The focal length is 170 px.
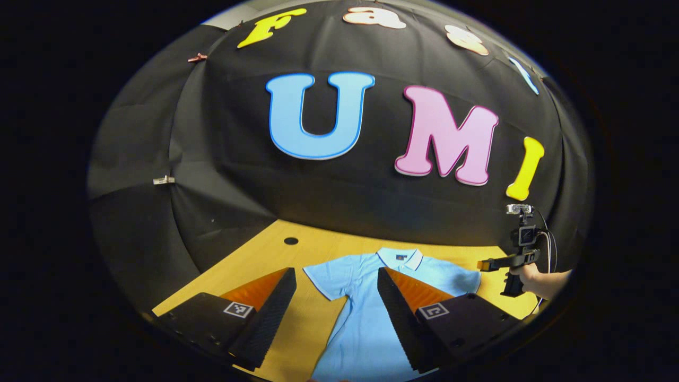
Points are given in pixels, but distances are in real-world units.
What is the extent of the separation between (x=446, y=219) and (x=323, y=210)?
0.45 metres

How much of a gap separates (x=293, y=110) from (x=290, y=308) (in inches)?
23.23

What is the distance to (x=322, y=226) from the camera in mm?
660

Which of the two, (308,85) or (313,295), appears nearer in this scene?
(313,295)

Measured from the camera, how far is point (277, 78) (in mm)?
387

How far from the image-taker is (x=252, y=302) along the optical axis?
0.252 feet

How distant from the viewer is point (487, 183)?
44.5 cm

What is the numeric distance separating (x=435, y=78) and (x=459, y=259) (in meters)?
0.72

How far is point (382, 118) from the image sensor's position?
41.8 cm

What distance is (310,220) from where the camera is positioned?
0.65 meters

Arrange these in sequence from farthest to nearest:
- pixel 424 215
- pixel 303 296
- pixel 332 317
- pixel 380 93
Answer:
1. pixel 424 215
2. pixel 380 93
3. pixel 303 296
4. pixel 332 317

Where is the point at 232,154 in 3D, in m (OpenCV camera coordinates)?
(-0.405, -0.168, 0.516)

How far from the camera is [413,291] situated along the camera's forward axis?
9.6cm

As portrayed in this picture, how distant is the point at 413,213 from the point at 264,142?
21.80 inches

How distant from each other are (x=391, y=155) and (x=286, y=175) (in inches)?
13.07

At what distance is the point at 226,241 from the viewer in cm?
56.6

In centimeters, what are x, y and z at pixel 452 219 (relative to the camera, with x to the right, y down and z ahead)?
(40.0, 10.3, 53.1)

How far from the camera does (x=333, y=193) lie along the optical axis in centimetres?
54.9

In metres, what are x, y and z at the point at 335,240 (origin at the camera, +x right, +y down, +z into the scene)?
(-0.028, 0.190, 0.606)

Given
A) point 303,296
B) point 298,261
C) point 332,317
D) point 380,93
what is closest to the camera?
point 332,317

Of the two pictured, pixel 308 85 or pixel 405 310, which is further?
pixel 308 85

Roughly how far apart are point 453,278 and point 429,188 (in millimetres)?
351

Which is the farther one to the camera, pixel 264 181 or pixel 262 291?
pixel 264 181
